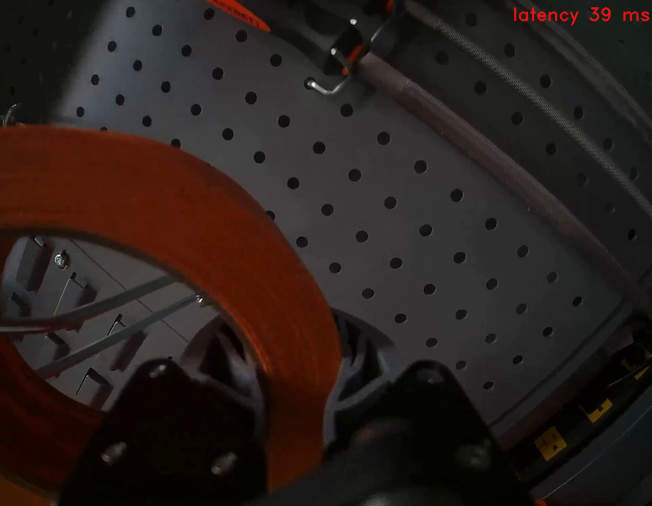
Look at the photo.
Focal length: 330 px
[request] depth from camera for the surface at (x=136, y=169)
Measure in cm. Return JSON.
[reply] {"result_cm": 5.8}
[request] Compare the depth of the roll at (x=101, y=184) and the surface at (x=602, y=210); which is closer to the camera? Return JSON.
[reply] {"result": "roll at (x=101, y=184)"}
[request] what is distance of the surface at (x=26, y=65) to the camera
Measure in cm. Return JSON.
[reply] {"result_cm": 18.2}
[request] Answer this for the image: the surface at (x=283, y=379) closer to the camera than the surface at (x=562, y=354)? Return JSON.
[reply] {"result": true}
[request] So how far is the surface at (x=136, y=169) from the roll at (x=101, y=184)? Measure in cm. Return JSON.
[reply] {"result_cm": 0.7}
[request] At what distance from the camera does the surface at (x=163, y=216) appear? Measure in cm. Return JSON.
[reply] {"result_cm": 6.1}
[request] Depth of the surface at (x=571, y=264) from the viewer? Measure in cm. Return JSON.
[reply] {"result_cm": 18.5}
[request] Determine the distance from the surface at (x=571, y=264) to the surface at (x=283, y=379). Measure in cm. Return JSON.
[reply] {"result_cm": 18.6}
